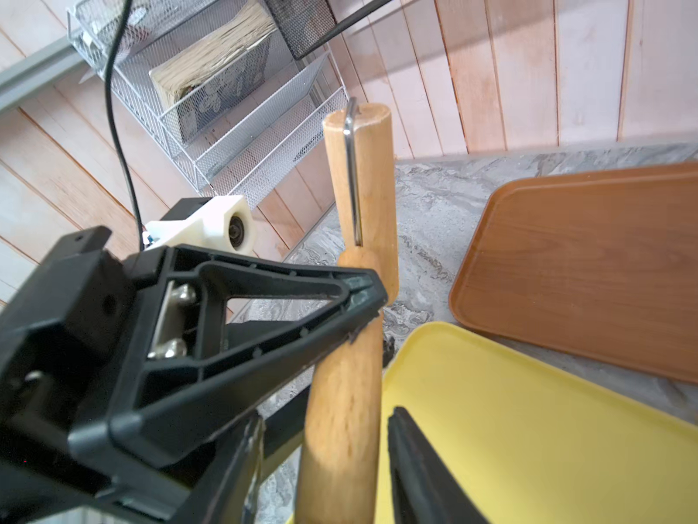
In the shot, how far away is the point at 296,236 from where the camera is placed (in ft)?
2.25

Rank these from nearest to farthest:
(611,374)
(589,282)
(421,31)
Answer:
(611,374) → (589,282) → (421,31)

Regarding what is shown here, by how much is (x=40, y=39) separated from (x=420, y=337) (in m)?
0.64

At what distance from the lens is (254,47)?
44.3cm

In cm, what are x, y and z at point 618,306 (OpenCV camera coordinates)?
(23.0, 3.6, 27.0)

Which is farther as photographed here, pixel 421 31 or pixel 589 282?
pixel 421 31

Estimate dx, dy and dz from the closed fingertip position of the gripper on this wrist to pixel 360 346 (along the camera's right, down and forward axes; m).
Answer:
(0.010, -0.022, 0.009)

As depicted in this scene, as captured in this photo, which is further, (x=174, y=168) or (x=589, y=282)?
(x=174, y=168)

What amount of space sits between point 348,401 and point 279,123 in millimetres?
607

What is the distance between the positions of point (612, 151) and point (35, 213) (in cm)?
81.2

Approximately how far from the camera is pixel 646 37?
0.35 m

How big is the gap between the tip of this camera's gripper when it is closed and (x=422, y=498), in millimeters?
37

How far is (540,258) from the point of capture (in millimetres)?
336

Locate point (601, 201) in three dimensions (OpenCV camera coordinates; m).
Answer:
(0.281, -0.063, 0.348)

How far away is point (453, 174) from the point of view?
0.53 metres

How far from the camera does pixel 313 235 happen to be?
0.63m

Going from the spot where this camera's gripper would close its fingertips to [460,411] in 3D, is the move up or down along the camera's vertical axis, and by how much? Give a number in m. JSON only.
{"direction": "down", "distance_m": 0.075}

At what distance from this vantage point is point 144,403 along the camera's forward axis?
0.248 ft

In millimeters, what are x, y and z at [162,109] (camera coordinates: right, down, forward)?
(-287, -218, 425)

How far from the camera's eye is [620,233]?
1.024 feet

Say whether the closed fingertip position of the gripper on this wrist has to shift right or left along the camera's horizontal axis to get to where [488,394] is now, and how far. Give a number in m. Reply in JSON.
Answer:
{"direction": "right", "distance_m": 0.128}

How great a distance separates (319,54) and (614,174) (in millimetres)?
529

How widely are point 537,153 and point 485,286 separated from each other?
248 millimetres

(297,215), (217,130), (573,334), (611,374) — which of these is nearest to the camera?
(611,374)

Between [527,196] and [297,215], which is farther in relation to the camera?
[297,215]

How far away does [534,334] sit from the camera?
285mm

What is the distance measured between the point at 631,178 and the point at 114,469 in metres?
0.49
